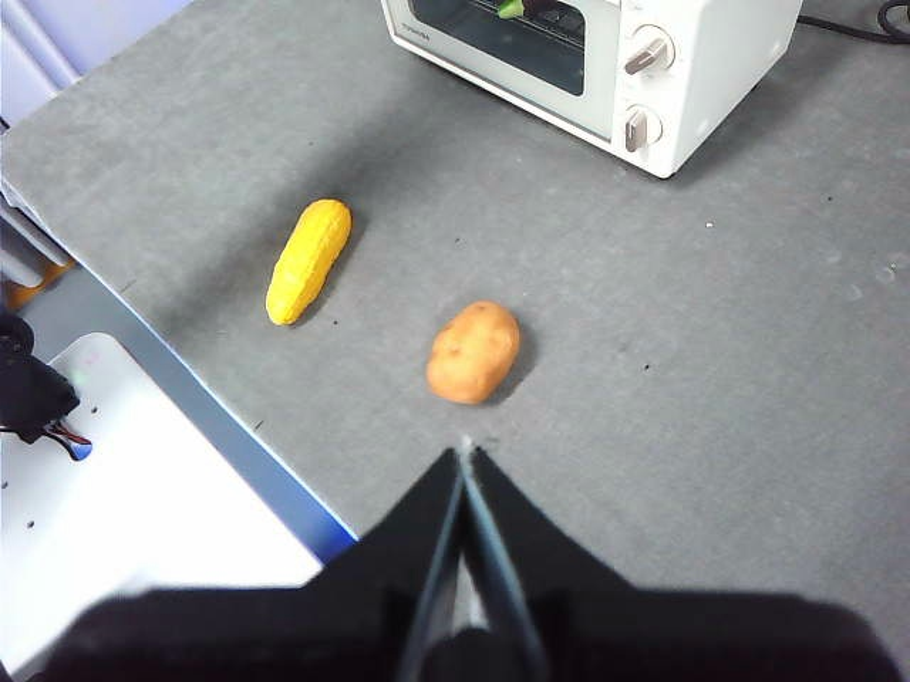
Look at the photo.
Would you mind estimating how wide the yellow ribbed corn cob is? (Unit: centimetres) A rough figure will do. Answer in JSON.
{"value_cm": 4}
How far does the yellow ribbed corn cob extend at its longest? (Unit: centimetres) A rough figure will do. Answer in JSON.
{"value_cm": 13}
